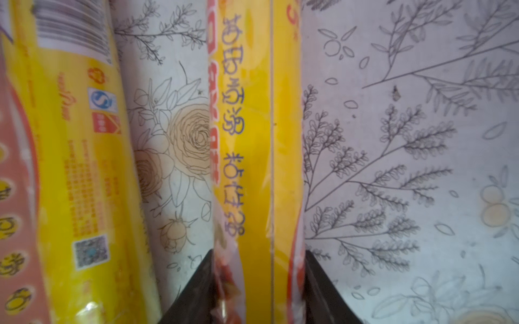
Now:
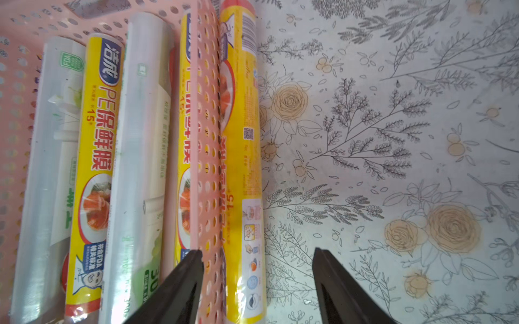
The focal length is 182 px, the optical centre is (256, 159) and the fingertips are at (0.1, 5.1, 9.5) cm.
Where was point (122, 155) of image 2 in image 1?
out of view
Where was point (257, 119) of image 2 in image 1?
[118, 206]
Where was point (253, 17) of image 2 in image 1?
out of view
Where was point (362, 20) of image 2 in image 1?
out of view
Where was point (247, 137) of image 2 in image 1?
[87, 261]
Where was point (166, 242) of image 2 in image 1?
out of view
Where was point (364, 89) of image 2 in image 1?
[335, 107]
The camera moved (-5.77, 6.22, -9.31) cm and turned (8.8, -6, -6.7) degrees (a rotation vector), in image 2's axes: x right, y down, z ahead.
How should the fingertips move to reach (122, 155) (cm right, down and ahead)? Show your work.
In image 1: out of view, so can't triangulate
Estimated depth: about 18.5 cm
Right of the camera = (x - centre x) * depth / focal length = (122 - 256) * 18.5 / 182 = -13.6 cm
Down from the camera = (y - centre y) * depth / focal length = (155 - 159) * 18.5 / 182 = -0.4 cm
Offset = (right, down, depth) - fingertips = (-13.6, -0.4, 18.5) - (0.1, 5.1, 9.5) = (-13.7, -5.5, 9.0) cm
Between the fingers? no
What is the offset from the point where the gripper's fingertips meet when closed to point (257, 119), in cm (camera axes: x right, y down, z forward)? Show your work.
In image 1: (118, 206)
Lens distortion: small
With the camera's turn undone = (118, 206) rotated by (-8.8, 6, 6.7) degrees = (135, 217)
Parallax in x = 135 - 257 = -122 px
Pixels from centre = 135 - 256 = -121 px
Depth = (focal length * move right - pixels from centre * move ahead) / parallax = (182 * (-5.77) - (-121) * (-9.31)) / (-122) = (-1050.14 - 1126.51) / (-122) = -2176.65 / (-122) = 17.8 cm
Right of the camera: about 0.1 cm
Down from the camera: about -3.7 cm
Offset = (right, down, depth) - fingertips = (0.1, -3.7, 17.8) - (0.1, 5.1, 9.5) = (0.0, -8.8, 8.3) cm
Between the fingers? no
